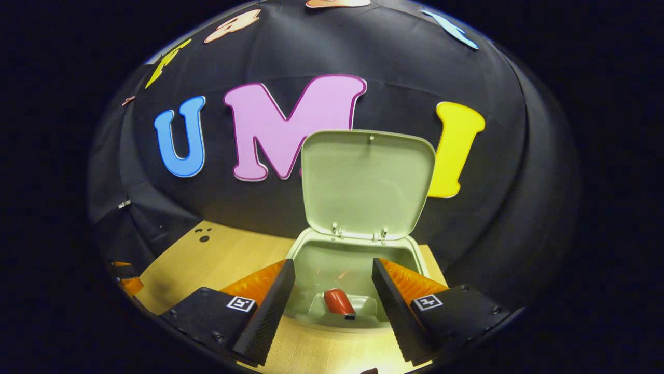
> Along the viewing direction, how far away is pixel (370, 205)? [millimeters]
246 mm
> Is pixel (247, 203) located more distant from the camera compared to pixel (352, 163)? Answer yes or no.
Yes
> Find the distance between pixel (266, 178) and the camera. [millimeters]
431 mm
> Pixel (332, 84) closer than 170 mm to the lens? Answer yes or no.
No
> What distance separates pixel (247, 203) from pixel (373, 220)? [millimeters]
430 mm
